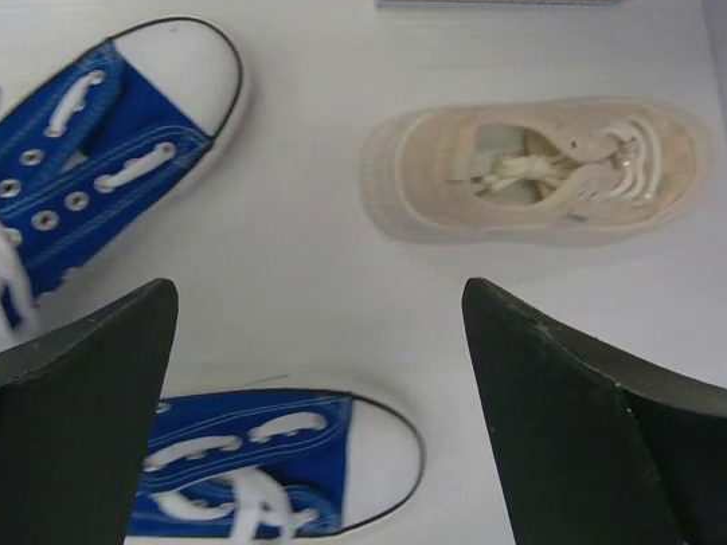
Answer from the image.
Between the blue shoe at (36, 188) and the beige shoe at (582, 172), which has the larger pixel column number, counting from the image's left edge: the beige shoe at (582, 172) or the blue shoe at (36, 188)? the beige shoe
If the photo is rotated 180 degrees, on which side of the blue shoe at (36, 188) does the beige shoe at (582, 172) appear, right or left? left
